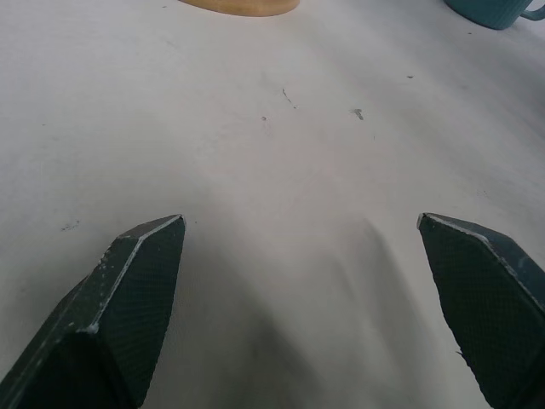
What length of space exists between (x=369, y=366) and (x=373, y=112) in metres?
0.122

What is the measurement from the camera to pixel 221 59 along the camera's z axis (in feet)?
0.542

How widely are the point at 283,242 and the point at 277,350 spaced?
0.035 meters

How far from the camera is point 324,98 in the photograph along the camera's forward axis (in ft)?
0.550

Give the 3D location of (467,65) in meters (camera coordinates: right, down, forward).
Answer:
(0.142, -0.103, 0.242)

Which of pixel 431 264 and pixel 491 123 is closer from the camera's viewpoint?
pixel 431 264

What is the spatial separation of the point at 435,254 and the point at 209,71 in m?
0.125

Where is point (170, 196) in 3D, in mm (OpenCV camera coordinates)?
(-34, -3, 113)

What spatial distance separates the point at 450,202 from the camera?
142 millimetres

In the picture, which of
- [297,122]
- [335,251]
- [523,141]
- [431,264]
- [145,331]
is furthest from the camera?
[523,141]

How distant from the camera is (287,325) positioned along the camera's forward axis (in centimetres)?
9.8

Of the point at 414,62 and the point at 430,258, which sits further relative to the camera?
the point at 414,62

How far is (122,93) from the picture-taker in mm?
133

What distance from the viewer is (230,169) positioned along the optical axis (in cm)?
12.7

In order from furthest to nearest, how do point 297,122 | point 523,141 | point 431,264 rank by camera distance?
point 523,141, point 297,122, point 431,264

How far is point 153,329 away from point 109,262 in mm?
19

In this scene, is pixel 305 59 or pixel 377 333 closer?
pixel 377 333

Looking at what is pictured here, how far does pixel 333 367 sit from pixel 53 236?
0.089 m

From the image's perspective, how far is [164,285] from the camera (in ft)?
0.273

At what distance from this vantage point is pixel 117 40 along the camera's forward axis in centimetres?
15.2

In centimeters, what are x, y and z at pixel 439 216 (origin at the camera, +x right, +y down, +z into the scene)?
(4.7, 0.3, 9.3)

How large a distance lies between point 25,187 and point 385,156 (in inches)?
5.38

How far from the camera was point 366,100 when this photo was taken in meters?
0.175
